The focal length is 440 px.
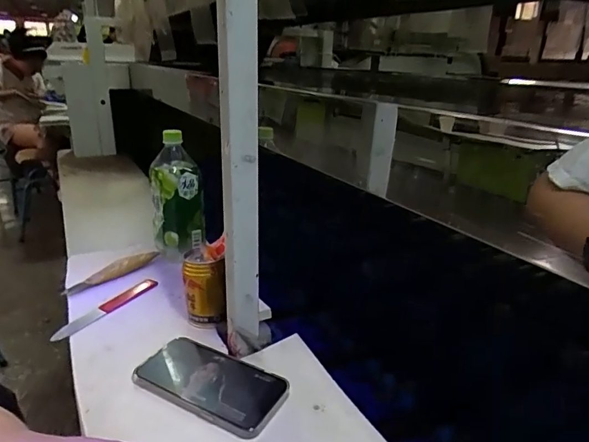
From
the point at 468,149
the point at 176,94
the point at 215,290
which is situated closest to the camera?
the point at 215,290

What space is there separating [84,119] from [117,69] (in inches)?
10.67

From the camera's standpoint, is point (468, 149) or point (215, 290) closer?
point (215, 290)

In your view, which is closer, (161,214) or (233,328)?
(233,328)

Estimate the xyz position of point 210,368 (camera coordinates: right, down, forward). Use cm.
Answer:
(-9.4, 16.4, 49.0)

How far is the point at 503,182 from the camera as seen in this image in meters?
1.07

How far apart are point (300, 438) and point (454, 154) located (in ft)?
2.83

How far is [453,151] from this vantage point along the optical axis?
109.6 centimetres

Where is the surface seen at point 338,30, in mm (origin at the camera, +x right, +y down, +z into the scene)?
(233, -996, 2307)

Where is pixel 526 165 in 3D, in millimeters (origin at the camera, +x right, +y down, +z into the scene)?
(511, -123, 970)

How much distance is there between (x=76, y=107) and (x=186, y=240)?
3.883 ft

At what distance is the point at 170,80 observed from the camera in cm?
133.2

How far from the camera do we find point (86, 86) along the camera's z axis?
1552 mm

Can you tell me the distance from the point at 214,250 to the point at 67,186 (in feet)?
2.96

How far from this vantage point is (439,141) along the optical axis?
3.660ft

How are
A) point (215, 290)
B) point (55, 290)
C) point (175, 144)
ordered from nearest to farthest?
point (215, 290)
point (175, 144)
point (55, 290)

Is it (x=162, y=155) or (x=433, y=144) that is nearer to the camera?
(x=162, y=155)

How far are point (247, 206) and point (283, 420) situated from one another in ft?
0.72

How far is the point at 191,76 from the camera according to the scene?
85.8 cm

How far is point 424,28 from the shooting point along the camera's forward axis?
1.64 m

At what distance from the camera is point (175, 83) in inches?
52.32

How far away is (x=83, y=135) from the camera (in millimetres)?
1634

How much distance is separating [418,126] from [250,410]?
894 millimetres
